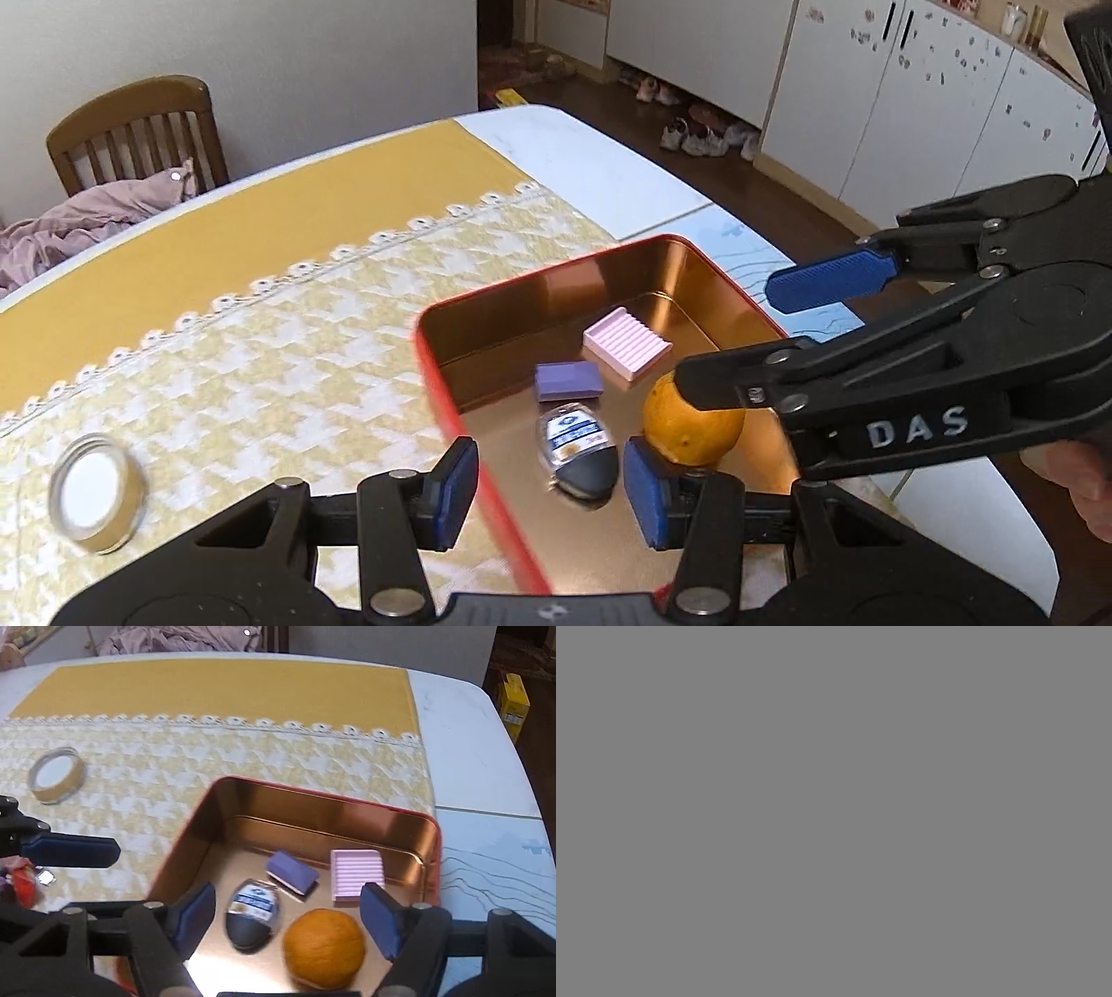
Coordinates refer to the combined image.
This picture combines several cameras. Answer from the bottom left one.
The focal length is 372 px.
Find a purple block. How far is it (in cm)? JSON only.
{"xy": [293, 873], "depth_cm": 28.0}
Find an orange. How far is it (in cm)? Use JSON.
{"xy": [324, 949], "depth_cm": 20.5}
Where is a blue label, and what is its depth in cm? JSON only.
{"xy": [251, 919], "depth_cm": 25.4}
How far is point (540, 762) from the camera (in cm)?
142.7
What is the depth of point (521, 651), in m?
2.159
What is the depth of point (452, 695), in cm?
48.1
